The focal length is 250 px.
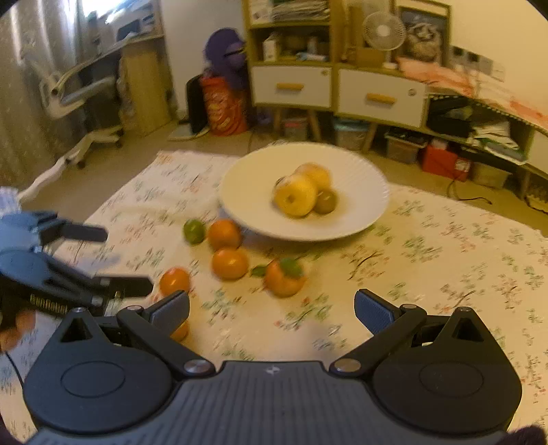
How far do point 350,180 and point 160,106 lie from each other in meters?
1.788

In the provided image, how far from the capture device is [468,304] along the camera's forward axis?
0.662 feet

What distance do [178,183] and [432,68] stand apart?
3.464ft

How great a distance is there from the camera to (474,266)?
235mm

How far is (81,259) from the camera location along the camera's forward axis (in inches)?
11.36

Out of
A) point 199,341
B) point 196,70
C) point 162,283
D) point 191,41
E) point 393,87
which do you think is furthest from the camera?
point 196,70

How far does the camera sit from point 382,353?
0.198 feet

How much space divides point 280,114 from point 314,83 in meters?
0.257

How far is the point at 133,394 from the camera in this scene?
0.041m

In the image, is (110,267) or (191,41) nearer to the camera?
(110,267)

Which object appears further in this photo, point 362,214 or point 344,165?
point 344,165

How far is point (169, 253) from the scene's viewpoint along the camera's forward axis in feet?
0.964

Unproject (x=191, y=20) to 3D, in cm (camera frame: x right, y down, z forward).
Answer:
(-49.8, -131.6, 111.1)

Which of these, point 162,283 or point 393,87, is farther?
point 393,87

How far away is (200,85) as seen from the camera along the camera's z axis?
1.188m

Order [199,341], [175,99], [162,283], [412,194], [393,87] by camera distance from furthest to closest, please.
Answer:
1. [175,99]
2. [393,87]
3. [412,194]
4. [162,283]
5. [199,341]

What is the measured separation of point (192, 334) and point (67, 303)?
129mm

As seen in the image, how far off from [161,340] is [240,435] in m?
0.041

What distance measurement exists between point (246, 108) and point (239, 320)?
1322 mm

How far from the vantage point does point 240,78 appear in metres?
1.115

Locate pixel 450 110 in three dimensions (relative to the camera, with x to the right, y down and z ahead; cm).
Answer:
(70.3, -47.8, 73.0)

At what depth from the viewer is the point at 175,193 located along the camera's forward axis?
366 mm

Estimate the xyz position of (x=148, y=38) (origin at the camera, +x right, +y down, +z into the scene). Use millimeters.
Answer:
(-804, -1268, 1148)
